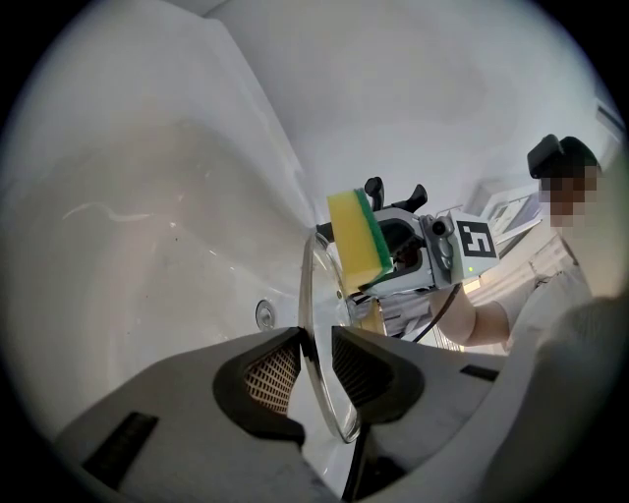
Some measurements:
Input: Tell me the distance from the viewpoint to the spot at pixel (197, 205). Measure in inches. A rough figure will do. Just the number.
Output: 5
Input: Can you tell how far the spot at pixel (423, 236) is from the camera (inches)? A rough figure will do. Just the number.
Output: 7
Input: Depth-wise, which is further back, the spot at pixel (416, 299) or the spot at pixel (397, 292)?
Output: spot at pixel (416, 299)
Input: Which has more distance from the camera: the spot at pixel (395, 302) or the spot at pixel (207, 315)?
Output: spot at pixel (395, 302)
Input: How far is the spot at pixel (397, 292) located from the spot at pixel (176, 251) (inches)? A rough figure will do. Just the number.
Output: 10
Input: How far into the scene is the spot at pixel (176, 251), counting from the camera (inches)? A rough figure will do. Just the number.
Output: 5
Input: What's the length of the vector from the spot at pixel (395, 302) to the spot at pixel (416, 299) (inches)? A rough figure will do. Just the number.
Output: 6
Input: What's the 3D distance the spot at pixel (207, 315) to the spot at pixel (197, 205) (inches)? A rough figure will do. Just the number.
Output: 5
